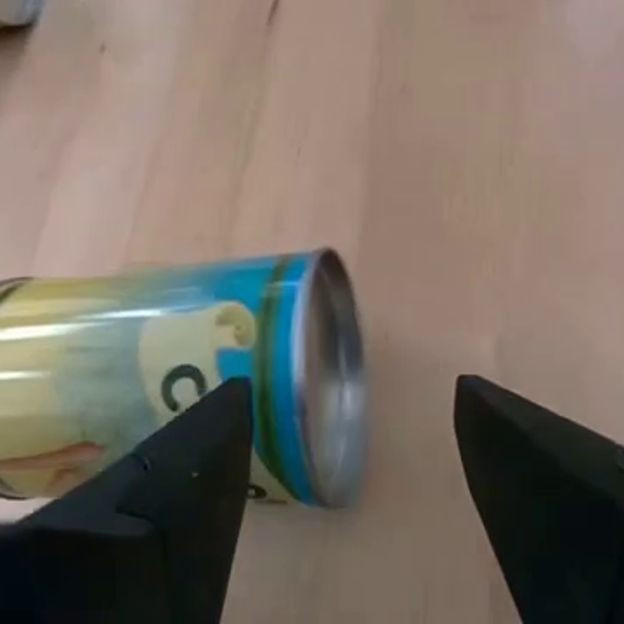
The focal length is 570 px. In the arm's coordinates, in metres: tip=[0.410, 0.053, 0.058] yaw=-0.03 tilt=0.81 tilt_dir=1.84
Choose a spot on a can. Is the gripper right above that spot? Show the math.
Can: pixel (85, 357)
Where the gripper would land: (409, 458)
Error right in the picture ≈ -0.068 m
Error up in the picture ≈ 0.016 m
Picture right, in the arm's axes = (cos(yaw), sin(yaw)) = (cos(-0.03), sin(-0.03)) = (1.000, -0.030)
Picture up, in the arm's axes = (-sin(yaw), cos(yaw)) = (0.030, 1.000)
Move = error right × picture right + error up × picture up = -0.068 × (1.000, -0.030) + 0.016 × (0.030, 1.000) = (-0.068, 0.018) m
New position = tip + move = (0.410, 0.053) + (-0.068, 0.018) = (0.342, 0.071) m
Distance to move = √((-0.068)² + 0.018²) = 0.070 m
Lined up (within 0.02 m)? 0.070 ≥ 0.02, so no
